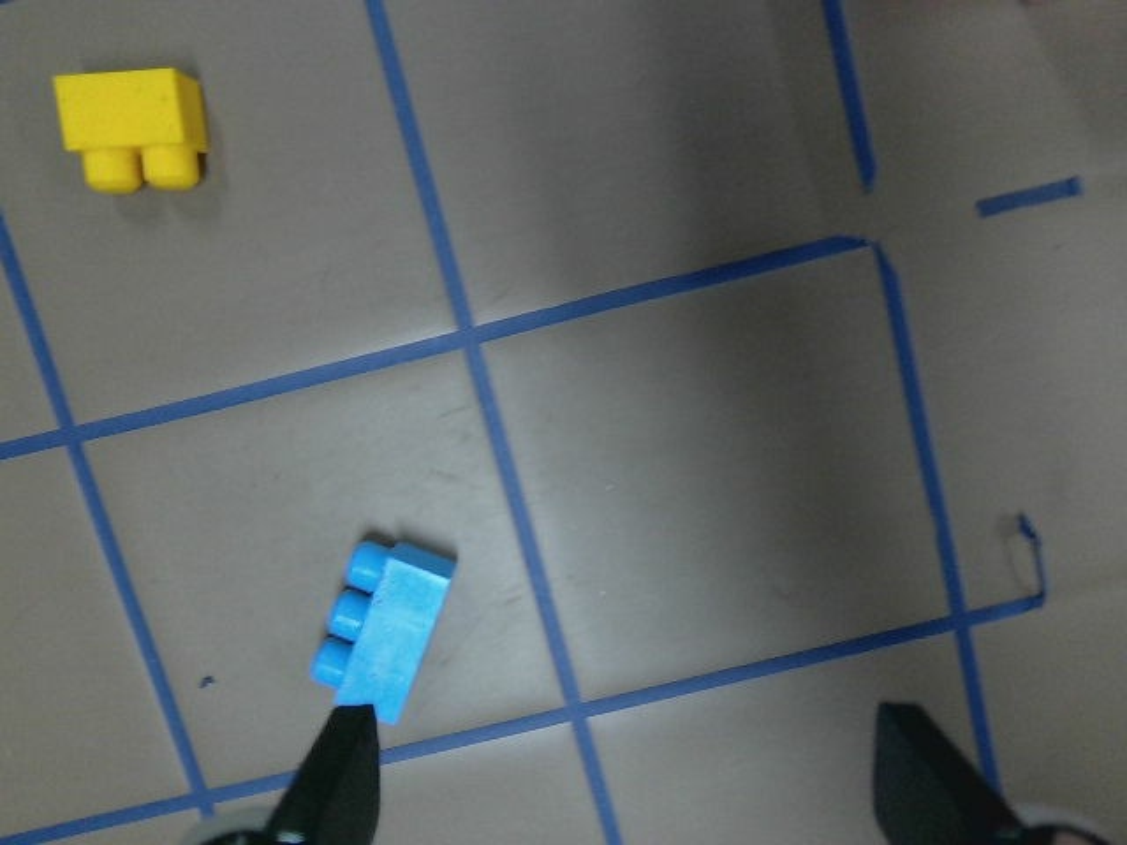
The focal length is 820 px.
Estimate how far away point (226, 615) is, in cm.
49.0
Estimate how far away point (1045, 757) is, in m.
0.507
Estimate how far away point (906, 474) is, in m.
0.479
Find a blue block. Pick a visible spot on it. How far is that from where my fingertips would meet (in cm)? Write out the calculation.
Where the fingertips would meet: pixel (631, 718), depth ≈ 16.0 cm
Blue block: pixel (381, 620), depth ≈ 45.7 cm
Forward = object depth - fingertip depth = 45.7 - 16.0 = 29.7 cm
Right of the fingertips ≈ -11.7 cm
Down from the fingertips ≈ 5.1 cm
Total distance = √(forward² + right² + down²) = √(29.7² + (-11.7)² + 5.1²) = 32.3 cm
